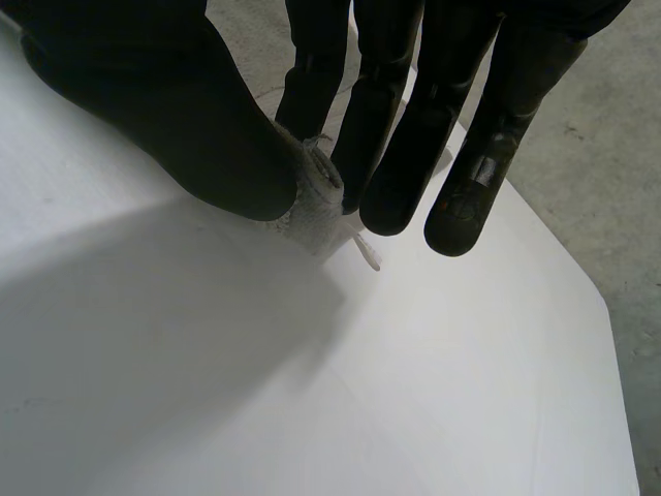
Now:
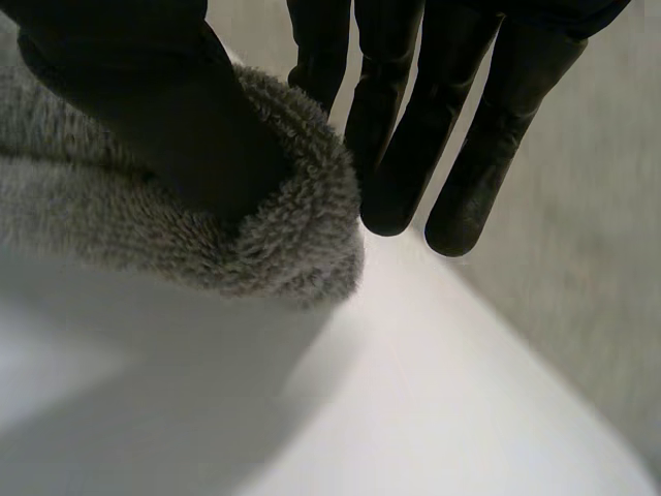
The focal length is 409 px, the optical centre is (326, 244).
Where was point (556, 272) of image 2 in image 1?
[557, 121]
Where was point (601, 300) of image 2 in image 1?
[596, 149]
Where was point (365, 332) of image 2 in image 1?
hidden
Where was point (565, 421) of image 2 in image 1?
[537, 250]
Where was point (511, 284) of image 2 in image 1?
hidden
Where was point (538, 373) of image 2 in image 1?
[522, 215]
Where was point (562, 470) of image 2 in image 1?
[520, 274]
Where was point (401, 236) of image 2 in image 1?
hidden
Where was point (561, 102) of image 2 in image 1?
out of view
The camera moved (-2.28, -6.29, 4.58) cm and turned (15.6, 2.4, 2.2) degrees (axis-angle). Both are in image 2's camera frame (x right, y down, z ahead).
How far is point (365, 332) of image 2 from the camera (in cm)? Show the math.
Match in image 1: hidden, so can't triangulate
Estimated depth ≈ 30.6 cm
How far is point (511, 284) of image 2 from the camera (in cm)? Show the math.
Match in image 1: hidden, so can't triangulate
Estimated depth ≈ 58.9 cm
